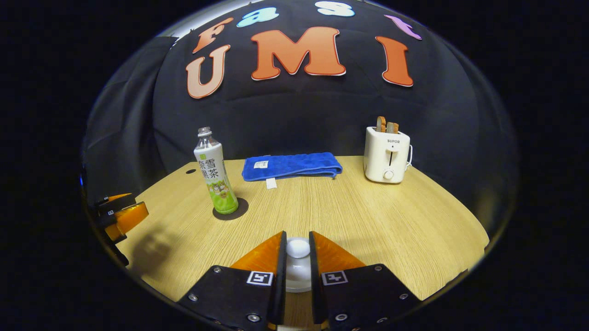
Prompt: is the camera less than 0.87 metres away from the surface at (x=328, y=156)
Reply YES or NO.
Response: YES.

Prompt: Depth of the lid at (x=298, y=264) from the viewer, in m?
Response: Around 0.104 metres.

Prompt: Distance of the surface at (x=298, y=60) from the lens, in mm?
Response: Around 427 millimetres.

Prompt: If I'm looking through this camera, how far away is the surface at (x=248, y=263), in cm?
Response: Around 8.4 centimetres.

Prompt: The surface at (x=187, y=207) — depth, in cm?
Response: Around 32.5 centimetres.

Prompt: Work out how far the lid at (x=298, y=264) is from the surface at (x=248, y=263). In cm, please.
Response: Around 4.5 centimetres.

